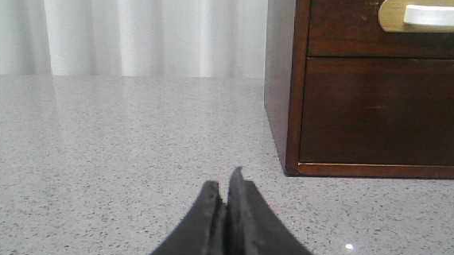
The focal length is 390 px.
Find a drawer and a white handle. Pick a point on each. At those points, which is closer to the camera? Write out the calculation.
Drawer: at (397, 111), depth ~ 35.0 cm
White handle: at (417, 14), depth ~ 30.3 cm
Compare the depths: 30.3 < 35.0
Answer: white handle
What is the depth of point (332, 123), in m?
0.35
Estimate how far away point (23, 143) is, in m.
0.45
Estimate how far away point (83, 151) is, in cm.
43.1
